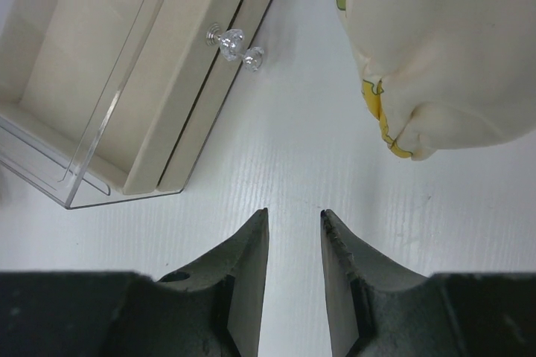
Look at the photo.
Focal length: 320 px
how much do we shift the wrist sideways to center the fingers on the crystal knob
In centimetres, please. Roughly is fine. left 4
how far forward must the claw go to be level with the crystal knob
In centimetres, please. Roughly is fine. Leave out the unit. 10
